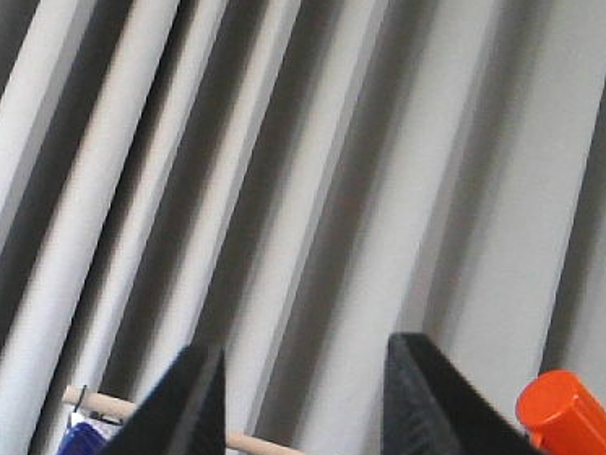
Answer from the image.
Query: Tell me the distance between the camera and the surface at (103, 151).
A. 121.1 cm
B. 32.2 cm
C. 50.1 cm
D. 77.9 cm
Result: D
Query: depth from camera for the surface at (532, 275)
A. 184.7 cm
B. 87.4 cm
Result: B
Query: Estimate the distance between the camera and the surface at (528, 231).
A. 55.9 cm
B. 88.2 cm
Result: B
Query: How much distance separates the camera from the surface at (478, 379)?
A. 523.4 cm
B. 158.6 cm
C. 288.1 cm
D. 87.3 cm
Result: D
Query: What's the camera depth reading for the surface at (56, 225)?
A. 77.0 cm
B. 38.3 cm
Result: A
Query: Find the depth of the surface at (605, 402).
A. 90.1 cm
B. 57.6 cm
C. 140.8 cm
Result: A
